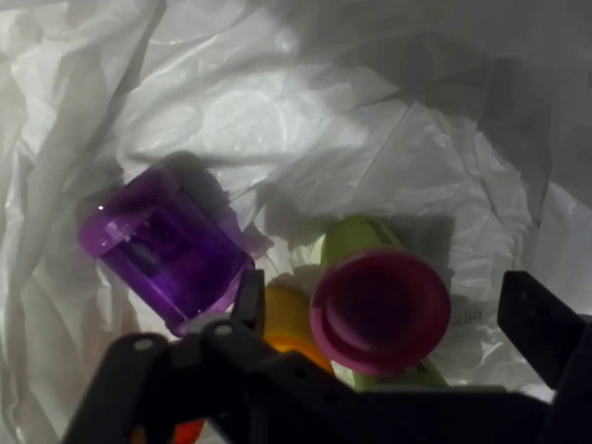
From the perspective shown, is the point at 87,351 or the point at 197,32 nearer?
the point at 197,32

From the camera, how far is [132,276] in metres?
0.174

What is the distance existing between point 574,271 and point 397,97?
0.104m

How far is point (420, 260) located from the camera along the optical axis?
0.511 feet

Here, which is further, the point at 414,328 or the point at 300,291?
the point at 300,291

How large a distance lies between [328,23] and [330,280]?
9.4cm

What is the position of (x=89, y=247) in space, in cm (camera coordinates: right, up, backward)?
(-7.5, -0.9, -16.4)

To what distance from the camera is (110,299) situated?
0.202 meters

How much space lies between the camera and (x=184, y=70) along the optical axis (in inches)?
6.96

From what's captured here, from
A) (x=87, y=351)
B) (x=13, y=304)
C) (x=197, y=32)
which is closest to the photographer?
(x=13, y=304)

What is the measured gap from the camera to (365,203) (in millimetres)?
199

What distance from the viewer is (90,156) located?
6.96 inches

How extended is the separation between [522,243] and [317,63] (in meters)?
0.121

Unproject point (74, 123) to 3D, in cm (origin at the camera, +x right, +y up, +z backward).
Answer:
(-7.5, 3.4, -15.4)

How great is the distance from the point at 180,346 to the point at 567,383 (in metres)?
0.088

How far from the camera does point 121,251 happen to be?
166 millimetres

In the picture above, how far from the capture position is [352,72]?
17.4 cm

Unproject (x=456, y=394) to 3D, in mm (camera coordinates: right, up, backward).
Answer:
(34, -36, -95)

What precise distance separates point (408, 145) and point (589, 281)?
94mm

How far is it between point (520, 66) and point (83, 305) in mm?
202

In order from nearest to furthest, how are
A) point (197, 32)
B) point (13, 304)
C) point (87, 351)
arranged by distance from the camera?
point (13, 304) < point (197, 32) < point (87, 351)

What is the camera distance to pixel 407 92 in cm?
17.7

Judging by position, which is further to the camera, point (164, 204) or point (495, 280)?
point (495, 280)
